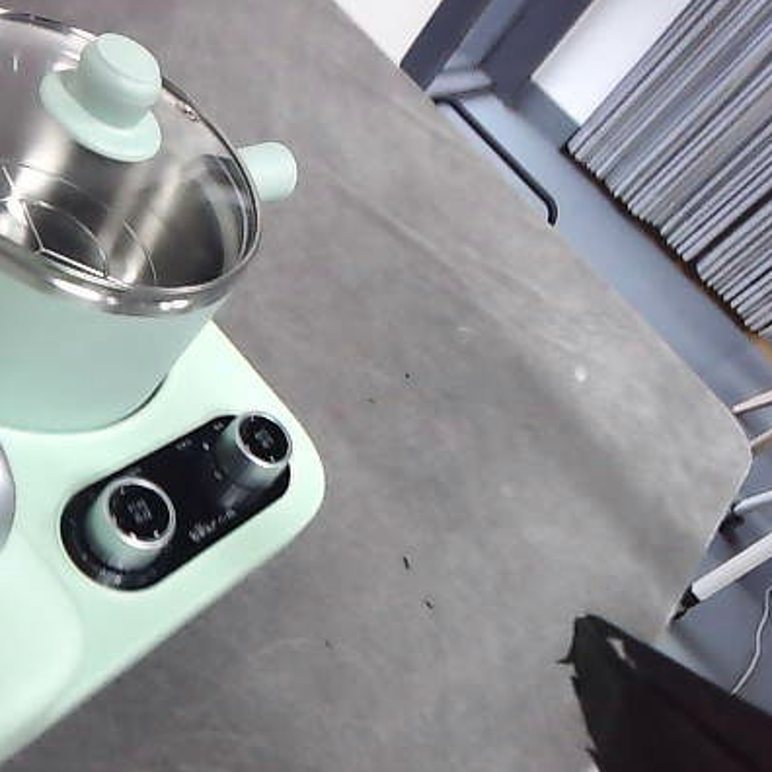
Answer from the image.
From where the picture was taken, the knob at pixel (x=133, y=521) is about 0.350 m away.
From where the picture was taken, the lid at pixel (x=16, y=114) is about 0.406 m away.
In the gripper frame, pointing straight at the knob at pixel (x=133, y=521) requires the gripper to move down.
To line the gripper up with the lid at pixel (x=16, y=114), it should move 0.113 m left and 0.067 m up.
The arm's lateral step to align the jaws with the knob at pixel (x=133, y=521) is 0.052 m left.
